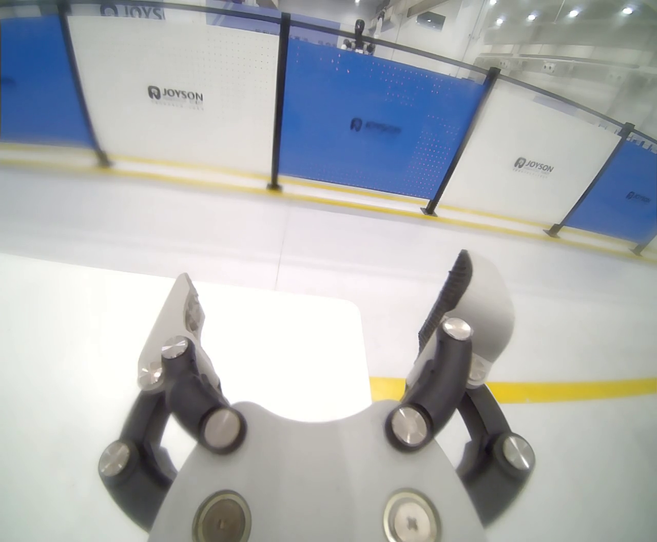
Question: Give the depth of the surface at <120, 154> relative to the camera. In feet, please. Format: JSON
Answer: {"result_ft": 6}

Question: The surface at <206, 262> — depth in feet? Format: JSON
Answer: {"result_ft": 4}

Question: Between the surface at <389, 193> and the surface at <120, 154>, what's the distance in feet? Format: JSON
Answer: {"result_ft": 7}

